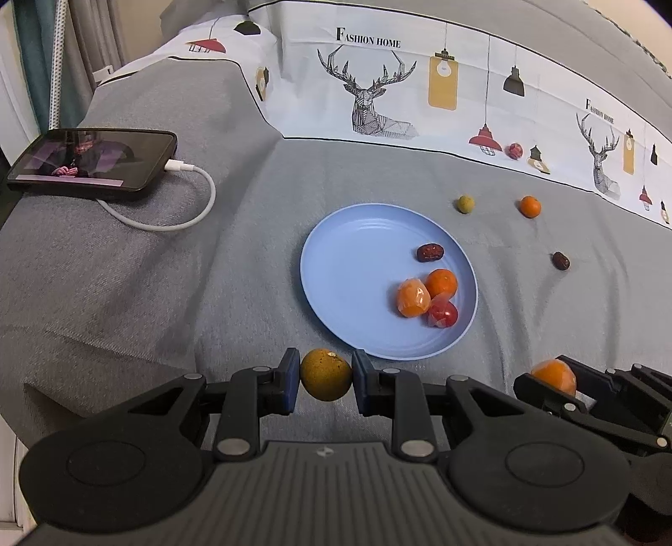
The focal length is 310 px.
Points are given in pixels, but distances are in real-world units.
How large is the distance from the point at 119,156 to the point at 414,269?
0.322 metres

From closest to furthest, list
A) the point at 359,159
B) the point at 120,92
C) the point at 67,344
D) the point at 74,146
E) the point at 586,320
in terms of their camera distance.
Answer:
the point at 67,344 → the point at 74,146 → the point at 120,92 → the point at 586,320 → the point at 359,159

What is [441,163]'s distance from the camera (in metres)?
0.489

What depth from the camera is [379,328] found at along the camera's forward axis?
31.2cm

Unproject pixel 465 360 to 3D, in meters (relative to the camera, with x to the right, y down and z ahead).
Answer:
(0.146, 0.085, 0.300)

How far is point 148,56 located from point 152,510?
0.511 m

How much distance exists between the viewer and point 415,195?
0.439 metres

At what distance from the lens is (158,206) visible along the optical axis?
0.661 feet

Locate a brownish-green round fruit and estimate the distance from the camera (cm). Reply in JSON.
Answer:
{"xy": [326, 375], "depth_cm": 12.6}

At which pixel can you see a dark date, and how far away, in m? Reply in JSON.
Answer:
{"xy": [429, 252], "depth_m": 0.356}

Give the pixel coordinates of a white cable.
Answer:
(190,223)

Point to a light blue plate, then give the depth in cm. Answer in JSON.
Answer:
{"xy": [357, 269], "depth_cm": 34.6}

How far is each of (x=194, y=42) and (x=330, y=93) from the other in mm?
273

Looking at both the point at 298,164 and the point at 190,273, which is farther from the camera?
the point at 298,164

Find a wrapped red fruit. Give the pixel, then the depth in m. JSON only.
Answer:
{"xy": [443, 314], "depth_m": 0.305}

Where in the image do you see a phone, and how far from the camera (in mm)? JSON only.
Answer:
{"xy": [93, 163], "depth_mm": 179}

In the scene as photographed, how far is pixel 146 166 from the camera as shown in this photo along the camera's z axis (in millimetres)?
191

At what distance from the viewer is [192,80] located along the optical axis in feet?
0.958

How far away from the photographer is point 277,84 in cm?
49.8

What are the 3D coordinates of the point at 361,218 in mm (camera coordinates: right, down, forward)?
(42, -76, 377)

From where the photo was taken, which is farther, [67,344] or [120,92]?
[120,92]

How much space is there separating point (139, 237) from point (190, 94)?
0.664ft

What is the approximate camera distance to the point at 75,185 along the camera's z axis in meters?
0.166
